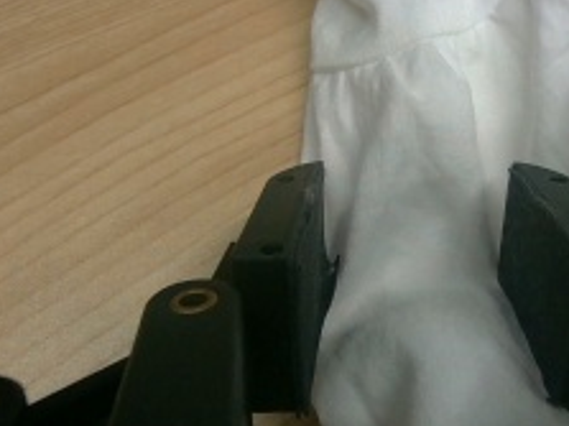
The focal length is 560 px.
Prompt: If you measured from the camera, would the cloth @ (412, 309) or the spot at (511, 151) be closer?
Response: The cloth @ (412, 309)

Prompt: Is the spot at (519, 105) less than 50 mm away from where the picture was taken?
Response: No

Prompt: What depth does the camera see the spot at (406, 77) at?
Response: ~115 mm

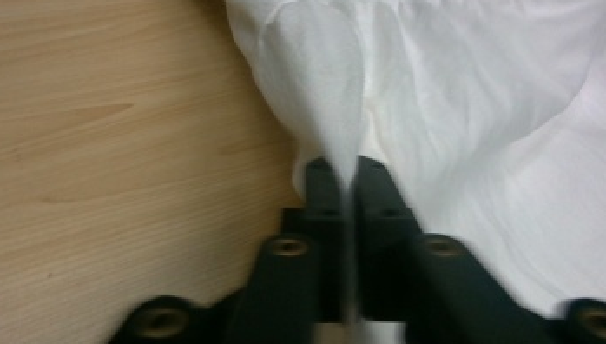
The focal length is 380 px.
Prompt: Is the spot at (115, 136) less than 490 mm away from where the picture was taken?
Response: Yes

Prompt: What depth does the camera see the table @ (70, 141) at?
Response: ~210 mm

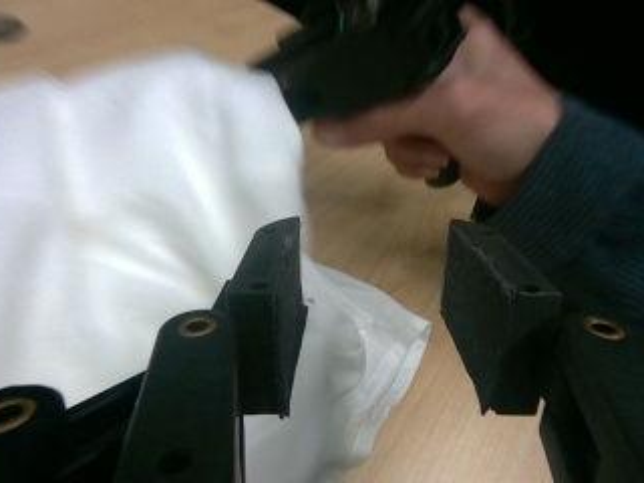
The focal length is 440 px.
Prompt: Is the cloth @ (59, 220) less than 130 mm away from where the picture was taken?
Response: No

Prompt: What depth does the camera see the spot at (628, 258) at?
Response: ~205 mm

